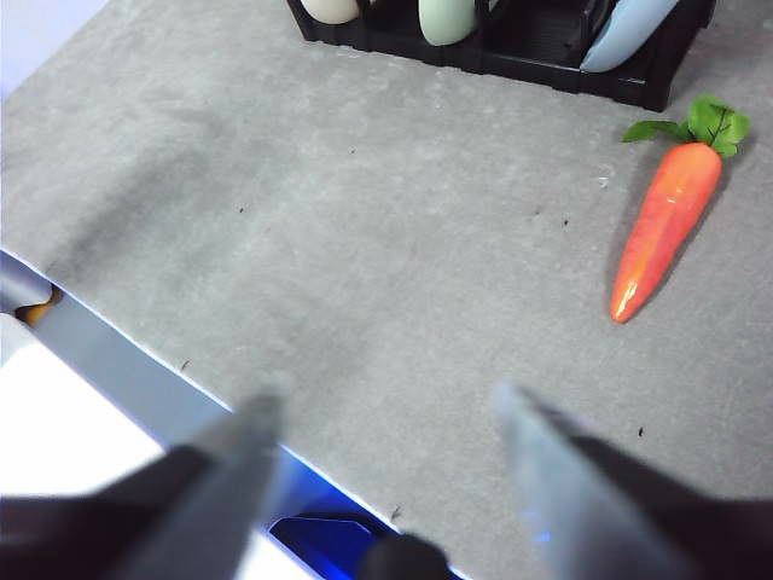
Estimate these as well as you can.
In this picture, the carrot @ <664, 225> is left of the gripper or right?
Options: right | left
right
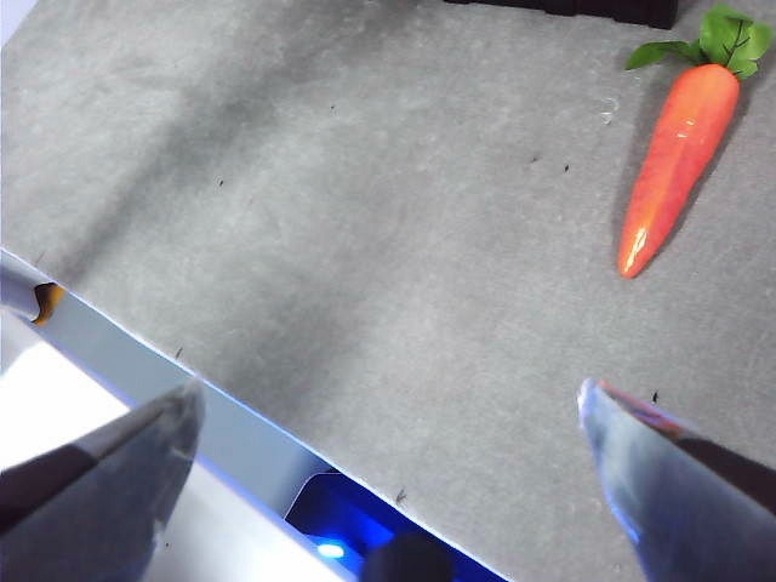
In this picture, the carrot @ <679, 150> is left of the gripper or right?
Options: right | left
right
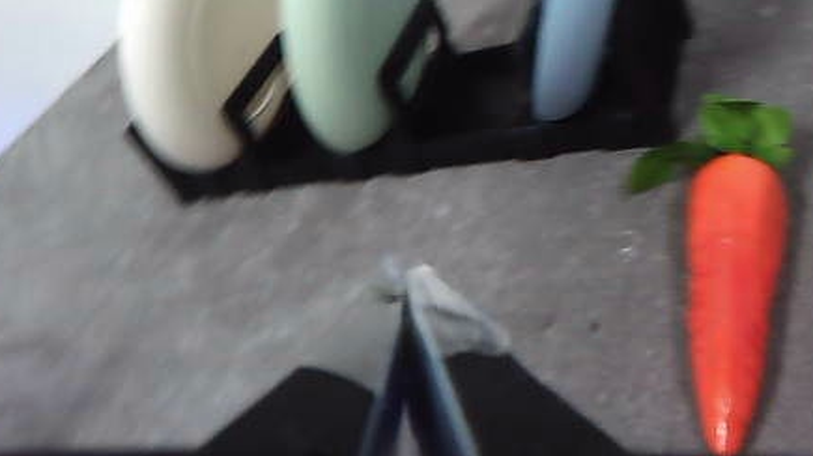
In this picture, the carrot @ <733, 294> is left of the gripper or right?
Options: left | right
right
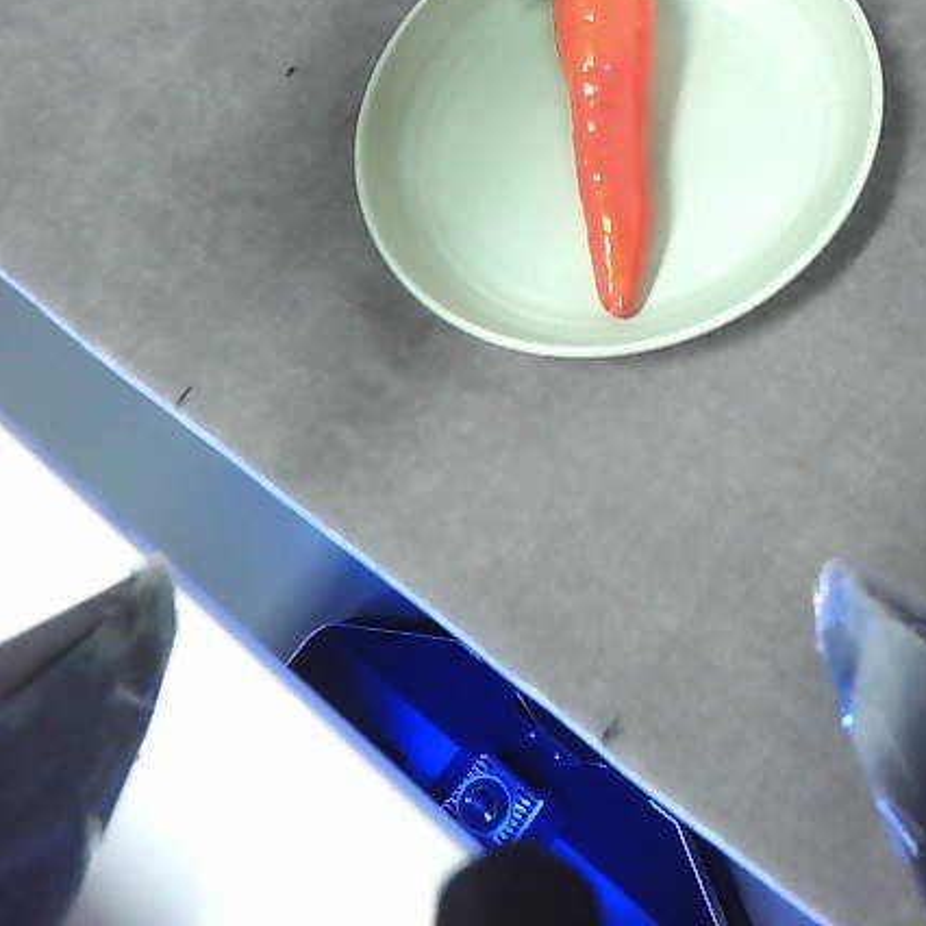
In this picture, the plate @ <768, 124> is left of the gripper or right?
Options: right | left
right
